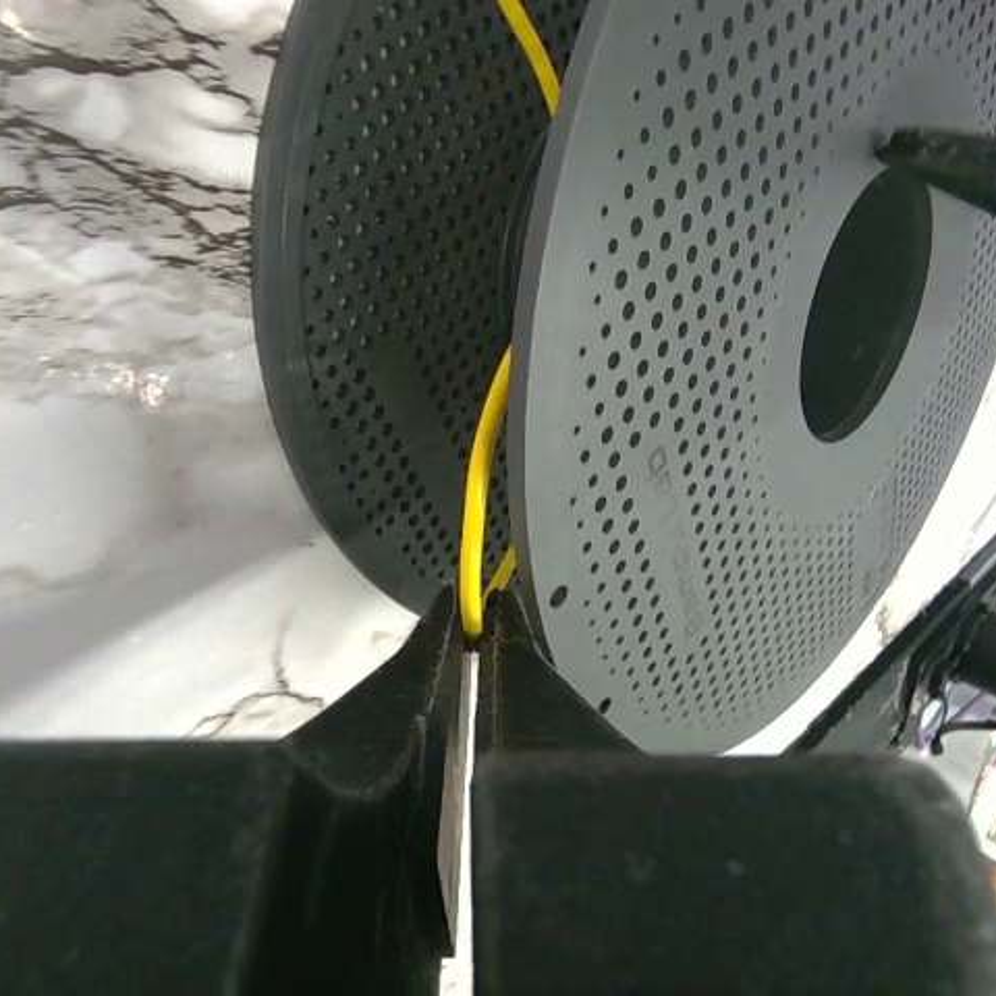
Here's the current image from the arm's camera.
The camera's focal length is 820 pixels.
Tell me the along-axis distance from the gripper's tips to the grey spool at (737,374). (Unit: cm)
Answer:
1.6
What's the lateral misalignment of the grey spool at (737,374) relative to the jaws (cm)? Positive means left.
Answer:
-4.1
